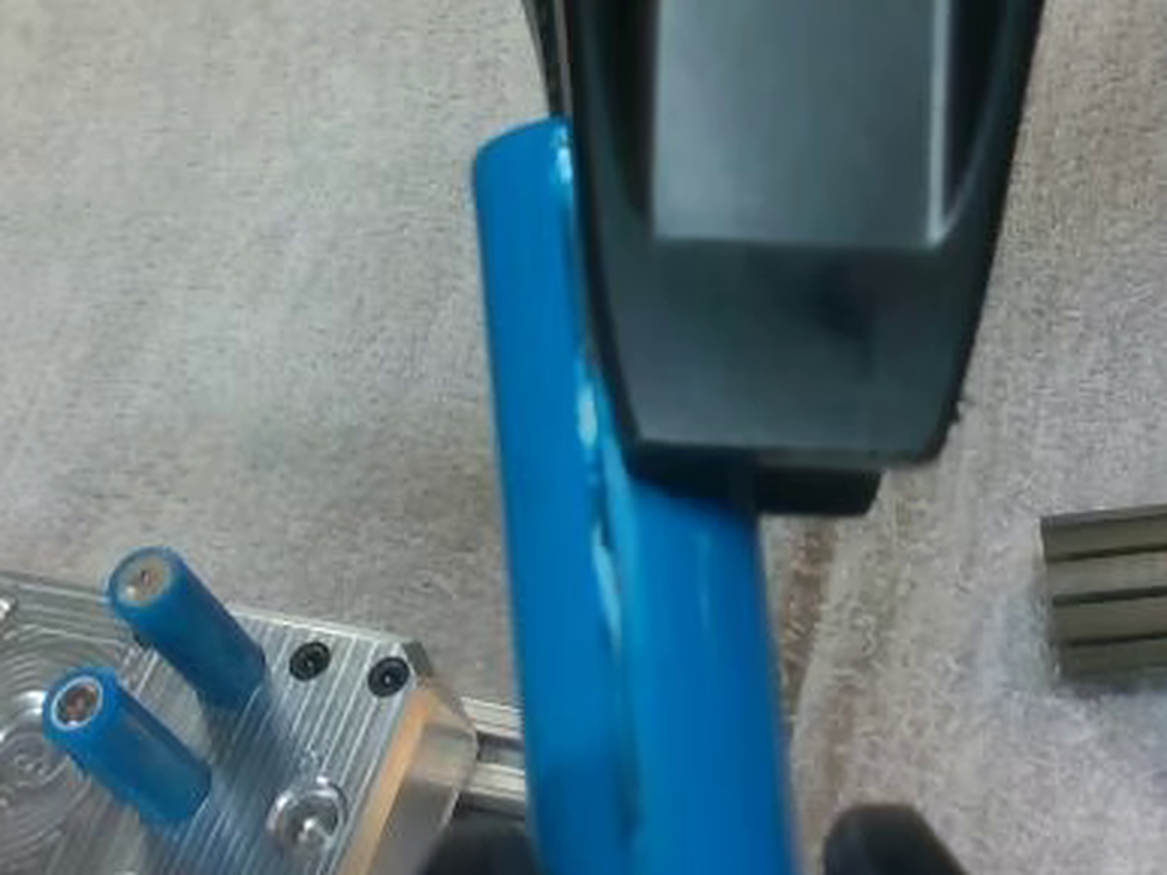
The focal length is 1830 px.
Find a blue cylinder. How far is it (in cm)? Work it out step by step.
Location: (155, 592)
Edges: (161, 651), (217, 601)
Apparent size = √((217 − 161)² + (651 − 601)²) = 75 px
True size ≈ 1.7 cm
Depth = focal length × true size / apparent size = 1830 × 1.7 / 75 = 41.5 cm
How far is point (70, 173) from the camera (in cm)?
66.2
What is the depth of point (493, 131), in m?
0.62
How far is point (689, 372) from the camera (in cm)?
12.1
